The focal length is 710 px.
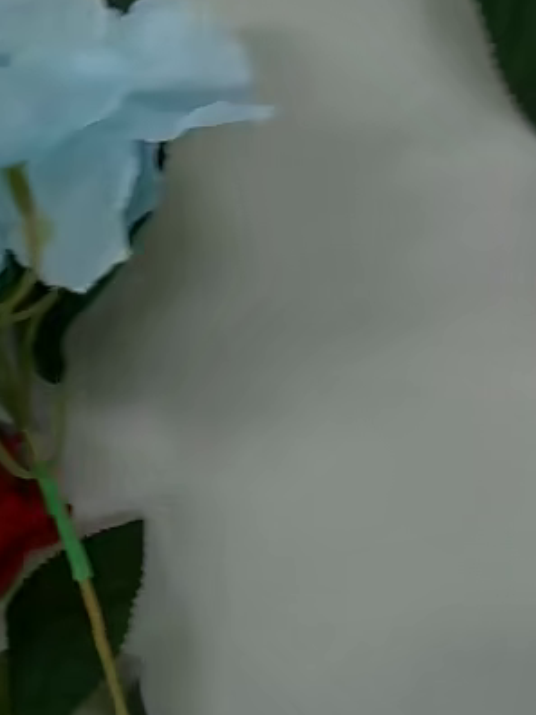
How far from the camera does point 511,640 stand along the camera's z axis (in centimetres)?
19.3

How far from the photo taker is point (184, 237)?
0.677 feet

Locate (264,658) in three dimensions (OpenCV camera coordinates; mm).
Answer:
(-1, 92, 212)

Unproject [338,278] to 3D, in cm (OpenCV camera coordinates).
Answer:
(1.9, -2.1, 19.6)

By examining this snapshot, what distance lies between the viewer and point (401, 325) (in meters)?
0.19

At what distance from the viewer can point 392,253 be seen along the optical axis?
0.19 meters

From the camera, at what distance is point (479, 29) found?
182 mm

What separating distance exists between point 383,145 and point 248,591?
134mm

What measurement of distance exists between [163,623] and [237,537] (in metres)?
0.04

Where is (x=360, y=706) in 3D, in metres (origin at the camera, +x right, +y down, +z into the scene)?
(0.028, 0.105, 0.206)

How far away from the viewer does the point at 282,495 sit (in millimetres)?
206

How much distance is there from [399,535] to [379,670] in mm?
43

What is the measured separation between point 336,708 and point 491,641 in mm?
52

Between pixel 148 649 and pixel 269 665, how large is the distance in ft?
0.13

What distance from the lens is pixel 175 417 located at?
0.695 feet

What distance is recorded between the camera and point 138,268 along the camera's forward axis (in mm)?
211

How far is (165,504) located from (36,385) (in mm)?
55

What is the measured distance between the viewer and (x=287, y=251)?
19.9 cm
